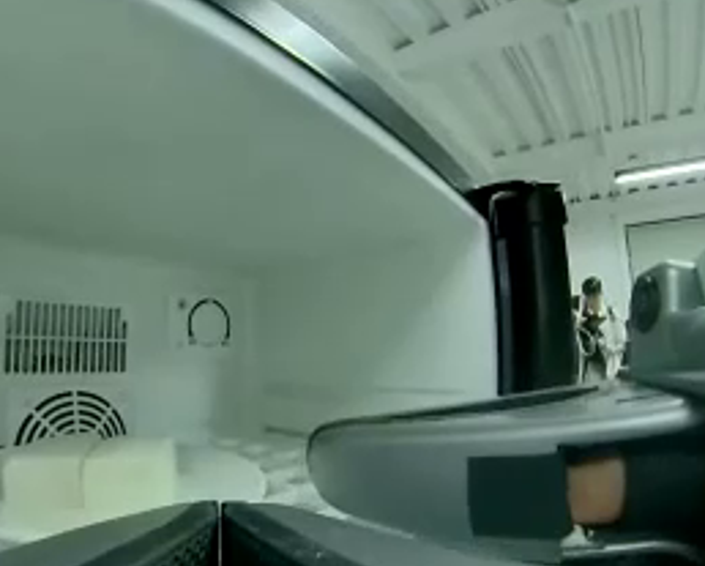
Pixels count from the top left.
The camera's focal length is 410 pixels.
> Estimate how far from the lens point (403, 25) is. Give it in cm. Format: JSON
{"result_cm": 337.9}
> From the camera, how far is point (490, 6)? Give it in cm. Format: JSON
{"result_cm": 322.1}
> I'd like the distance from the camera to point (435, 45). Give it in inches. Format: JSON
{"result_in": 138.7}
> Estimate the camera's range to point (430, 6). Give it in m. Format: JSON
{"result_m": 3.189}
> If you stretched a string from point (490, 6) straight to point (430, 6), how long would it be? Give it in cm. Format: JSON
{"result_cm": 51.8}
